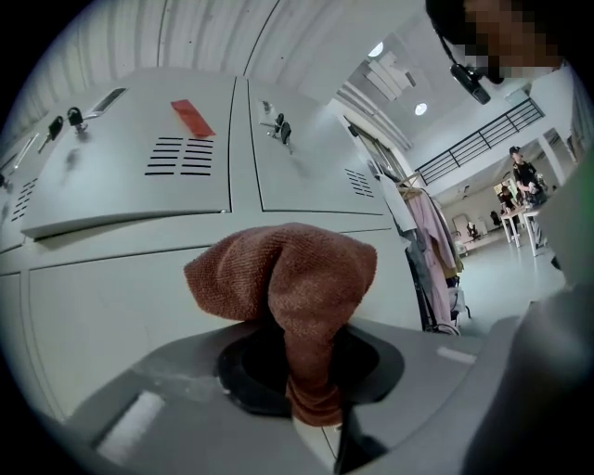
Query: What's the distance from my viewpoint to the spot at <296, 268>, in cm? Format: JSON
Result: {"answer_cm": 6.8}
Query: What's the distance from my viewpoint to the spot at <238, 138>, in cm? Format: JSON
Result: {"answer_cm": 15.1}
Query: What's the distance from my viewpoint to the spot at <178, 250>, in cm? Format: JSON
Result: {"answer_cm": 9.1}
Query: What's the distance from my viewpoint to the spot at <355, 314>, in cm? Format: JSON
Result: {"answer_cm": 15.4}
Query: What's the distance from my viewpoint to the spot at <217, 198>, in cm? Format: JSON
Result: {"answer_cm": 11.7}
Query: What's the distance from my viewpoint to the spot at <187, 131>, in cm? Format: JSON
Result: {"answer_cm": 11.5}
